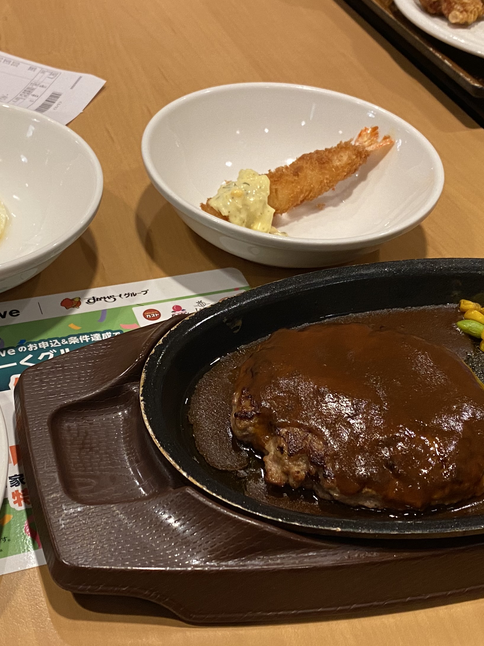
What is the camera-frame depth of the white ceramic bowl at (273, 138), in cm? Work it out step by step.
Opposite edges: (145, 167), (443, 167)
Actual size across the view ≈ 16.3 cm
Size in the image = 443 - 145 = 298 px
Focal length ≈ 900 px
Depth = focal length * actual size / size in the image = 900 * 16.3 / 298 = 49.2 cm
